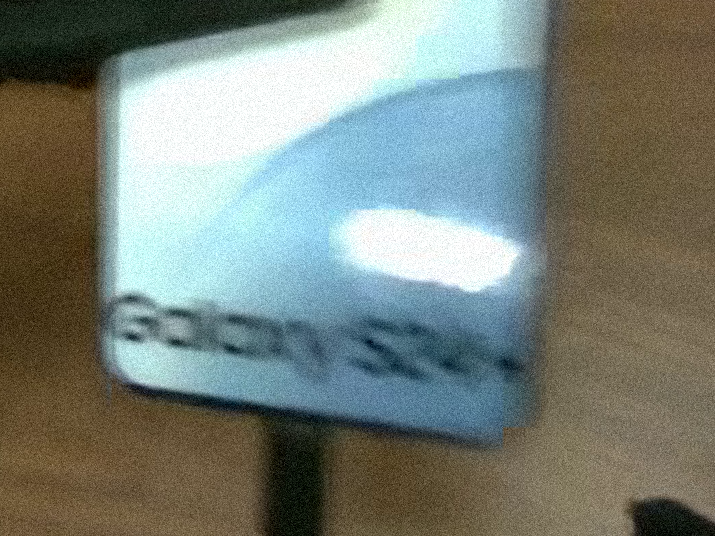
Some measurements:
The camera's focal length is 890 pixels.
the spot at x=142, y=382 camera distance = 15.2 centimetres.
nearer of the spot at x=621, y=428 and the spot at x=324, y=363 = The spot at x=324, y=363.
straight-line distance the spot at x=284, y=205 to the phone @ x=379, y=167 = 1.7 centimetres.
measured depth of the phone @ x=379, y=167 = 13.3 centimetres.
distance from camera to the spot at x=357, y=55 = 13.1 centimetres.
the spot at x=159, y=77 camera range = 14.2 centimetres.
